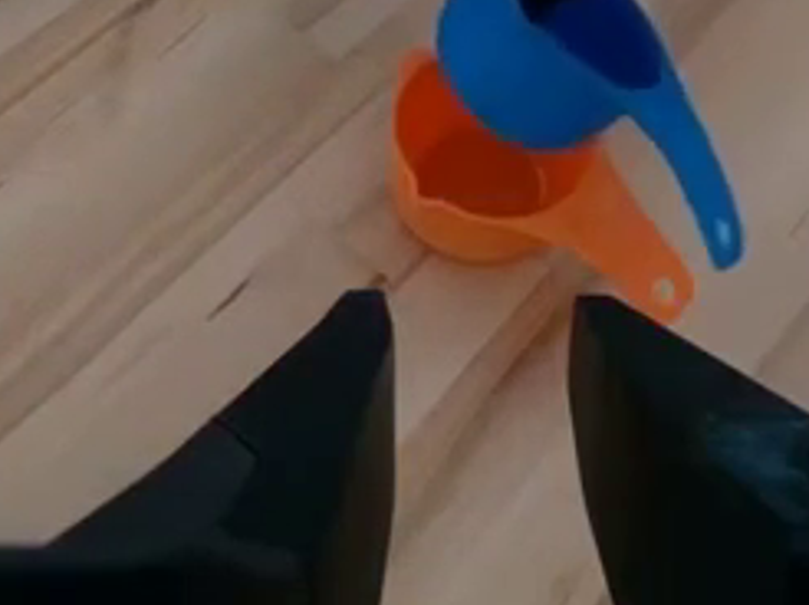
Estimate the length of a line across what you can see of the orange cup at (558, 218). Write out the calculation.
True size ≈ 13.1 cm
Endpoints: (397, 135), (691, 288)
Size in the image = √((691 − 397)² + (288 − 135)²) = 331 px
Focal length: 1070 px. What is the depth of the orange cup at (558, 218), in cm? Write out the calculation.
Depth = focal length × true size ÷ size in the image = 1070 × 13.1 ÷ 331 = 42.3 cm
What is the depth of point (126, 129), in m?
0.476
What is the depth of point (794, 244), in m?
0.479
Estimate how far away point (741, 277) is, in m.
0.469
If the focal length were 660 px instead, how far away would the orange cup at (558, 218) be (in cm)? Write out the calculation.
Depth = focal length × true size ÷ size in the image = 660 × 13.1 ÷ 331 = 26.1 cm
